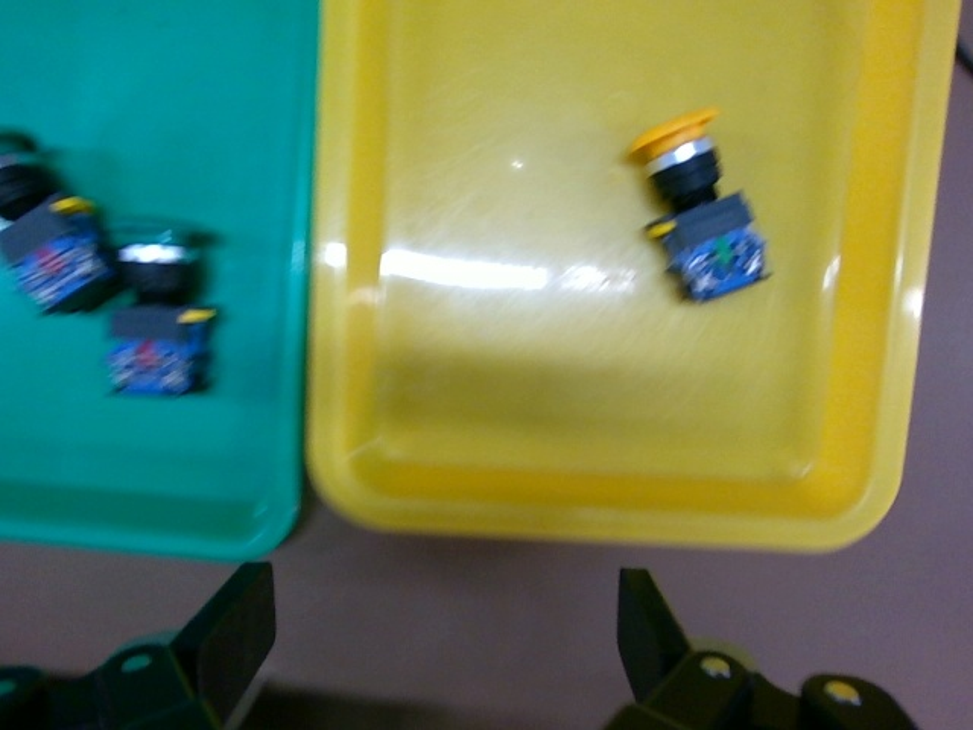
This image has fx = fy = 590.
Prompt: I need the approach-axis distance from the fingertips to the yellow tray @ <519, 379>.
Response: Approx. 12.7 cm.

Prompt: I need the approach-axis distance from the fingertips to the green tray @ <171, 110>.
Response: Approx. 13.3 cm.

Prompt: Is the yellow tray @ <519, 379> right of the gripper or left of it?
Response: Right, that's it.

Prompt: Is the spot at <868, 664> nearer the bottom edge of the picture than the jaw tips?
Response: Yes.

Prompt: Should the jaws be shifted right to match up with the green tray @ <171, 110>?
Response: no

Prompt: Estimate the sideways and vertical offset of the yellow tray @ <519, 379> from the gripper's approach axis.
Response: Go 2.6 cm to the right and 4.0 cm up.

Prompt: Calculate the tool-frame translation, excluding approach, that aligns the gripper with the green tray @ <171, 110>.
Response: In the tool frame, pointing the fingers straight at the green tray @ <171, 110> calls for a shift of 13.9 cm to the left and 16.7 cm up.

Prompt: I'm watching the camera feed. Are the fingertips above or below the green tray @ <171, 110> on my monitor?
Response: The fingertips appear below the green tray @ <171, 110> in the shot.

